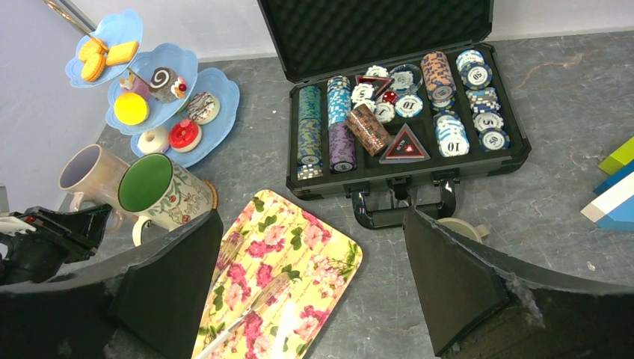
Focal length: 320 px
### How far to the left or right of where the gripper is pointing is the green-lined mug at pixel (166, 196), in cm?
left by 21.8

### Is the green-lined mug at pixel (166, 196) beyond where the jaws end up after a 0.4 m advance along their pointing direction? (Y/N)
N

